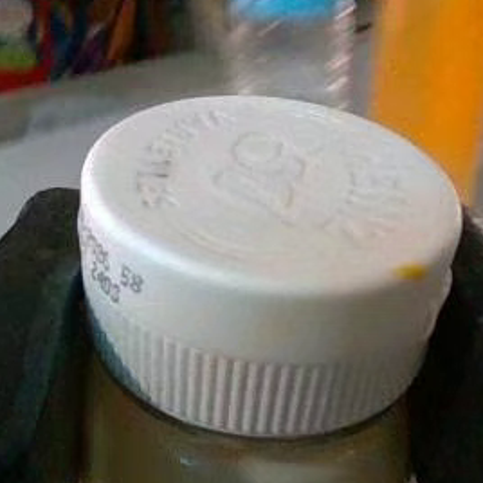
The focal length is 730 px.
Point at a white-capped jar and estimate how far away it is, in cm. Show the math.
Location: (271, 238)
Endpoints: (94, 363), (417, 370)
Span in pixels = √((417 - 94)² + (370 - 363)²) = 323 px
Real span ≈ 3.0 cm
Depth = focal length × real span / span in pixels = 730 × 3.0 / 323 = 6.8 cm
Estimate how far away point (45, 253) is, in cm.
7.4
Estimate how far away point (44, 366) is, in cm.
6.0
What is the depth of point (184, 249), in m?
0.06
